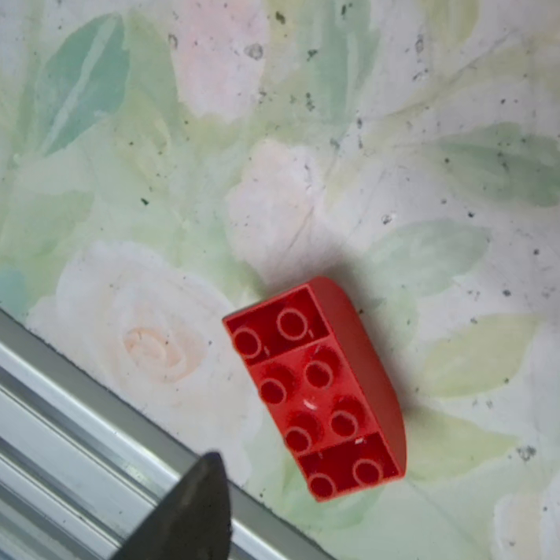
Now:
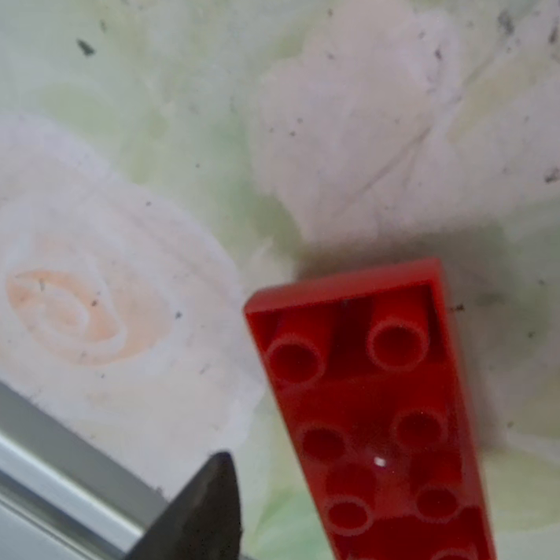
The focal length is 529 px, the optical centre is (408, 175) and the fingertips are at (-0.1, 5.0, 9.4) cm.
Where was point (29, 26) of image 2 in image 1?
[119, 196]
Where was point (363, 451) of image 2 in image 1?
[296, 393]
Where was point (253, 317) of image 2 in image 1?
[227, 324]
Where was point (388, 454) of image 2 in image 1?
[310, 393]
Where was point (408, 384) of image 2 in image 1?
[307, 349]
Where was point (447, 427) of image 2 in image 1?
[331, 372]
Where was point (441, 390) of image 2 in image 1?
[327, 351]
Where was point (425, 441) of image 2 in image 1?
[323, 379]
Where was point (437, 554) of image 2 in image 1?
[355, 463]
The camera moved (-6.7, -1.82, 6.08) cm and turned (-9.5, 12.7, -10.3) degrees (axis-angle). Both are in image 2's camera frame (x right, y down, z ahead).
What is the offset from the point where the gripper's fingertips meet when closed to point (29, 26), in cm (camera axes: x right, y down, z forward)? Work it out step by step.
Match in image 1: (119, 196)
Lens distortion: small
Corrected for the turn = (119, 196) rotated by (9.5, -12.7, 10.3) degrees = (-54, 30)
Shift in x = -54 - 29 = -83 px
Pixels from centre = -54 - 408 = -462 px
Depth = (focal length * move right - pixels from centre * move ahead) / shift = (529 * (-6.7) - (-462) * 6.08) / (-83) = (-3544.3 - (-2808.96)) / (-83) = -735.34 / (-83) = 8.9 cm
Right of the camera ~ -6.4 cm
Down from the camera ~ -2.3 cm
From the fingertips = (right, down, depth) - fingertips = (-6.4, -2.3, 8.9) - (-0.1, 5.0, 9.4) = (-6.3, -7.3, -0.5) cm
If I closed now, would that point be between the fingertips? no
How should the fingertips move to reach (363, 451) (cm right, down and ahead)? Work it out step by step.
Match in image 1: (296, 393)
Lens distortion: small
Corrected for the turn = (296, 393) rotated by (9.5, -12.7, 10.3) degrees = (143, 275)
Shift in x = 143 - 363 = -220 px
Pixels from centre = 143 - 408 = -265 px
Depth = (focal length * move right - pixels from centre * move ahead) / shift = (529 * (-6.7) - (-265) * 6.08) / (-220) = (-3544.3 - (-1611.2)) / (-220) = -1933.1 / (-220) = 8.8 cm
Right of the camera ~ -0.7 cm
Down from the camera ~ 4.3 cm
From the fingertips = (right, down, depth) - fingertips = (-0.7, 4.3, 8.8) - (-0.1, 5.0, 9.4) = (-0.6, -0.7, -0.6) cm
If I closed now, would that point be between the fingertips? maybe
